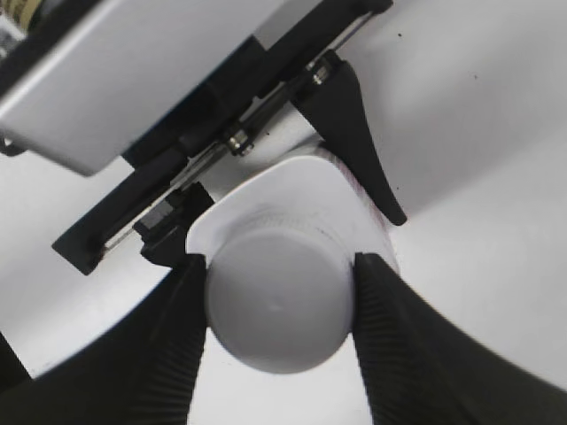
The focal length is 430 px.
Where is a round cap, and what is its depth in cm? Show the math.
Location: (276, 301)
Endpoints: (276, 223), (283, 373)
Span in pixels = √((283 - 276)² + (373 - 223)²) = 150 px
Real span ≈ 3.7 cm
Depth = focal length · real span / span in pixels = 430 · 3.7 / 150 = 10.6 cm
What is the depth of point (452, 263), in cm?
21.7
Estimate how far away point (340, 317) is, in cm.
10.4
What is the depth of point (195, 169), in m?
0.176
